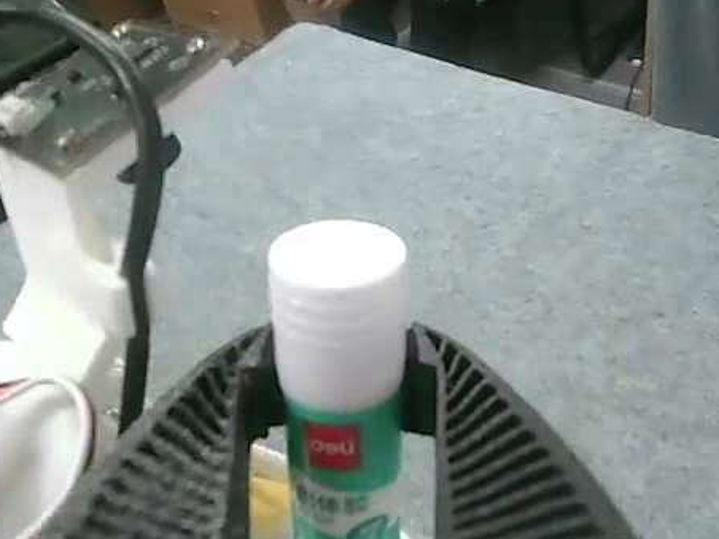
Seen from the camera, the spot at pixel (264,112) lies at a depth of 69.1 cm.
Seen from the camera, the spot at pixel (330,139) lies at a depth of 63.0 cm.
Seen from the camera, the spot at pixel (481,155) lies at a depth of 56.2 cm.
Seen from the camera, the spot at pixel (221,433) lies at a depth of 10.8 cm.
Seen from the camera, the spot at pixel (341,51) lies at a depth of 74.1 cm.
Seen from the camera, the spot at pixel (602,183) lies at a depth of 50.4 cm.
